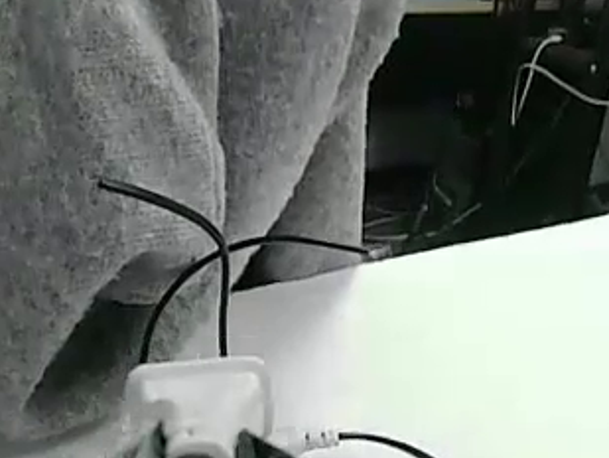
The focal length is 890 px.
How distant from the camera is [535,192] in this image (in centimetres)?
187.5

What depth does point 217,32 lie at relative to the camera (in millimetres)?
329

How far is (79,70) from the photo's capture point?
0.976 feet

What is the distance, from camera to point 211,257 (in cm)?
34.3

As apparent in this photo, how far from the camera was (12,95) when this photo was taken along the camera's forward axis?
301 mm

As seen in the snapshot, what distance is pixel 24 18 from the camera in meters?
0.297

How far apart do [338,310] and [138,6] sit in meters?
0.219

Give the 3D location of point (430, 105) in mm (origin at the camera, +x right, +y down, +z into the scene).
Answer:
(279, -275, 2054)

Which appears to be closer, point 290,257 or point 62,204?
point 62,204

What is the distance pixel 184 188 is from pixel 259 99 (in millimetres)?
60

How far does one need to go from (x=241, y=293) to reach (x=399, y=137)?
1.648 metres

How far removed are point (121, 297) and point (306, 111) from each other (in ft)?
0.348

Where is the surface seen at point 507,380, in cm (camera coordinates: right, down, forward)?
(9.7, 7.3, 44.1)

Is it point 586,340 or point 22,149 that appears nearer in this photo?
point 22,149

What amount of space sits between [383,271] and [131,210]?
0.239 meters

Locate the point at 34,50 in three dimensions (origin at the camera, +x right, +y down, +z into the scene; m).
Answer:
(-0.091, -0.060, 0.298)

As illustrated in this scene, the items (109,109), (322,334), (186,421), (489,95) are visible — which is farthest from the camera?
(489,95)

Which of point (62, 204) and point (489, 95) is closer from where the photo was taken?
point (62, 204)

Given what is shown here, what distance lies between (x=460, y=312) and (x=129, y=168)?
0.243m

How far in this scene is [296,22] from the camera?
0.350 m

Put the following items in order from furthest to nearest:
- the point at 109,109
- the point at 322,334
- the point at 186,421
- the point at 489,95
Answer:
the point at 489,95 → the point at 322,334 → the point at 109,109 → the point at 186,421

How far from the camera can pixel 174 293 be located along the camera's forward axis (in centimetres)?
34.2

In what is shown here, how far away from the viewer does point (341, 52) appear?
1.195ft
